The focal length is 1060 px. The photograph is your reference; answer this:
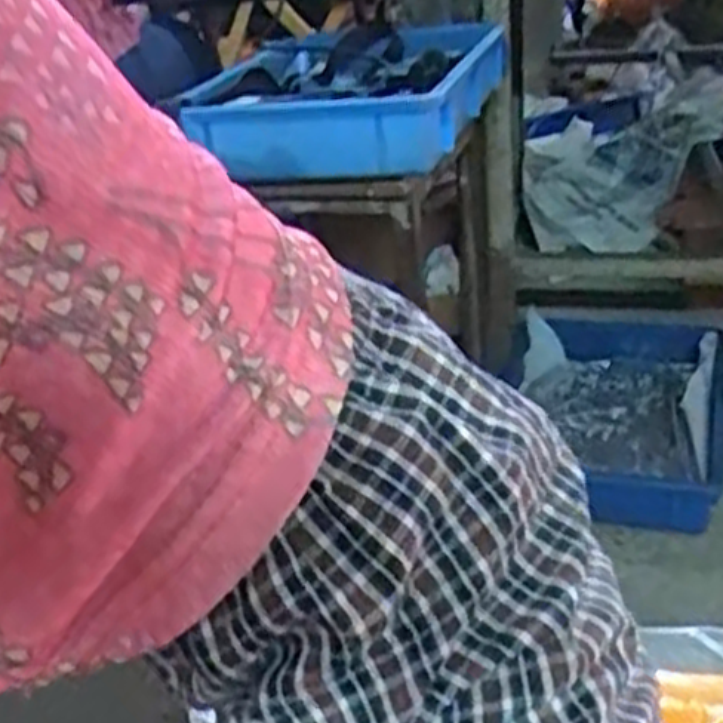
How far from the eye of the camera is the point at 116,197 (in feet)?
0.629

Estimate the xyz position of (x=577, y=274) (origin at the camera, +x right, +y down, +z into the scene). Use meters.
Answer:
(0.299, -0.121, 1.490)

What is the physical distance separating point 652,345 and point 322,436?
4.505 feet

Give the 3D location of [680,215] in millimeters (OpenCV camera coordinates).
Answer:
(543, -249, 1830)

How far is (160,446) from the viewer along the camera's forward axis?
207mm

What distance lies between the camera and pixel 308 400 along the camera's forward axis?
8.96 inches

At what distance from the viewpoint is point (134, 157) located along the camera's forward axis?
19.8 cm

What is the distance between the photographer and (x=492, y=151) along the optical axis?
146.2cm

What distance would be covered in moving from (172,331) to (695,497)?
114.9 cm

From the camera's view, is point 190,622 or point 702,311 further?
point 702,311

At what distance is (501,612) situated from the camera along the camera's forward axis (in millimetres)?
255

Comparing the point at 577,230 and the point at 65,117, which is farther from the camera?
the point at 577,230

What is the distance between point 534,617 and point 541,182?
6.363ft

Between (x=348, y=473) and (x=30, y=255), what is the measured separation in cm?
8.7

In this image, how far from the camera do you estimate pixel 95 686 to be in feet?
3.583

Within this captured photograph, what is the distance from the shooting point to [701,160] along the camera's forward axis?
1.921 m

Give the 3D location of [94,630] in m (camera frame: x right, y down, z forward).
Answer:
(-0.060, 0.060, 0.238)

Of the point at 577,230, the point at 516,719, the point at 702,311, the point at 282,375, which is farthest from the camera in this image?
the point at 577,230

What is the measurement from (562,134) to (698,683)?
2157 millimetres

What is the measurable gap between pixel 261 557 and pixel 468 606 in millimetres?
49

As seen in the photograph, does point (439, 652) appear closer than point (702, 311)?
Yes

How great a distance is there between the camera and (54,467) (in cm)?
19.9

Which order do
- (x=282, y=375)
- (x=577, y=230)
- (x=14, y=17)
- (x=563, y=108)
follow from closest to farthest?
(x=14, y=17) < (x=282, y=375) < (x=577, y=230) < (x=563, y=108)
